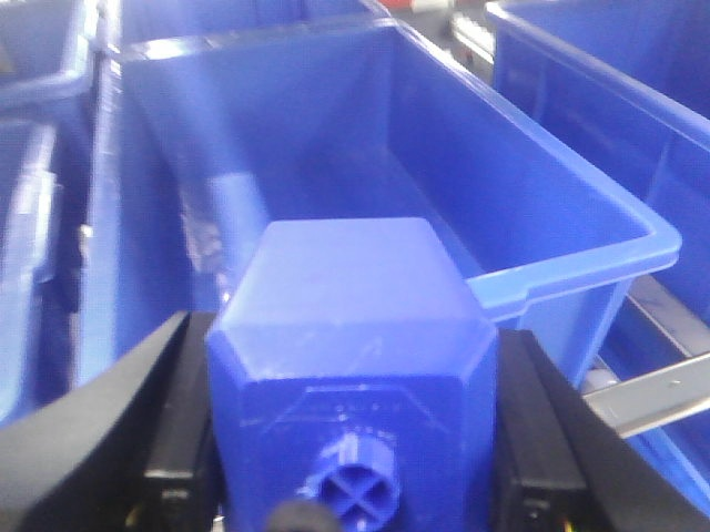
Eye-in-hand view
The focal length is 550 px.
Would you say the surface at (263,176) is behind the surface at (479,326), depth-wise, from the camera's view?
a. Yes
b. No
a
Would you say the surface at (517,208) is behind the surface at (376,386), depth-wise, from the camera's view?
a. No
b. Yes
b
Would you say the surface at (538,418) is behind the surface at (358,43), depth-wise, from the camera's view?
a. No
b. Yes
a
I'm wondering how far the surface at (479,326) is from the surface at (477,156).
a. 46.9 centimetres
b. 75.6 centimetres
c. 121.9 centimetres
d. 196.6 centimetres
a
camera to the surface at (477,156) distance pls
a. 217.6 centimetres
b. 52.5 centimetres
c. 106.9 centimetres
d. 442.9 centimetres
b
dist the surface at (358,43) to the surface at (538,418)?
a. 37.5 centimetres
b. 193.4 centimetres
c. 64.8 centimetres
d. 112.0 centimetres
c
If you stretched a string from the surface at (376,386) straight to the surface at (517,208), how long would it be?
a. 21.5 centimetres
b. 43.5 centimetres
b
